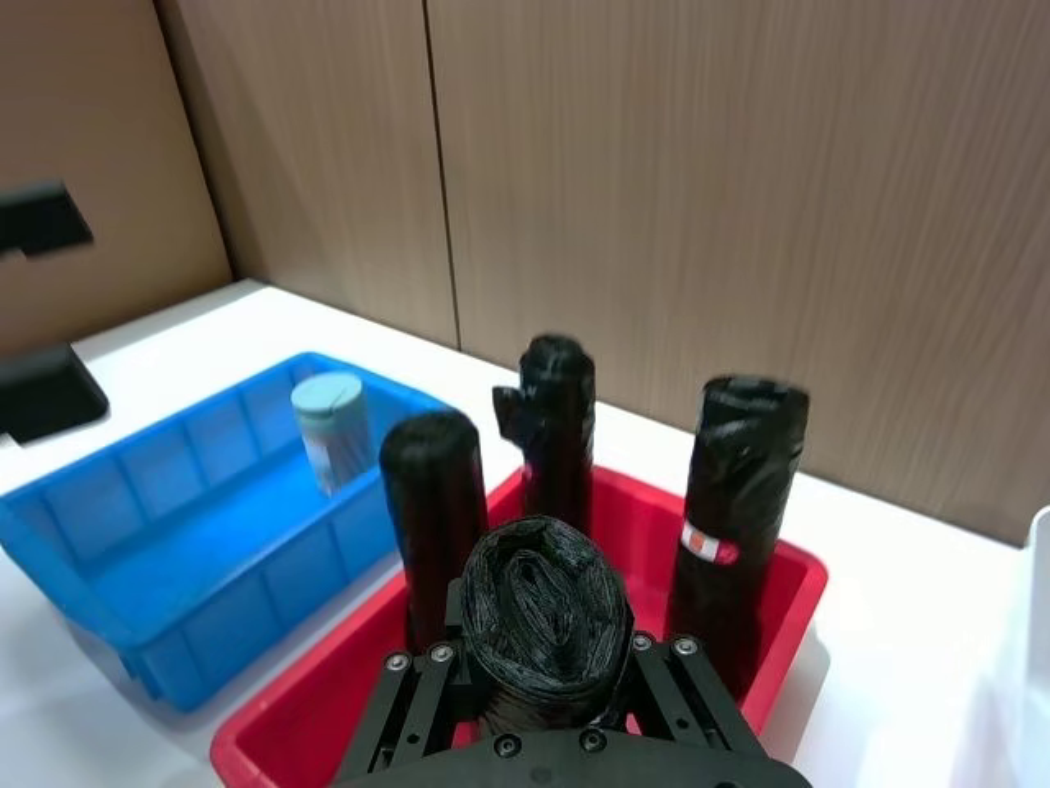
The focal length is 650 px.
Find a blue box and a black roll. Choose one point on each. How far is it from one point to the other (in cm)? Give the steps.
Blue box: at (191, 540), depth ≈ 44.5 cm
Black roll: at (548, 619), depth ≈ 13.5 cm
Offset across the image ≈ 24.1 cm
Depth offset = 44.5 - 13.5 = 31.0 cm
Distance = √(offset across the image² + depth offset²) = √(24.1² + 31.0²) = 39.3 cm
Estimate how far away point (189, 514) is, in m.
0.465
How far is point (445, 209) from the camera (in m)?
0.592
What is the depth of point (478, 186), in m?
0.554
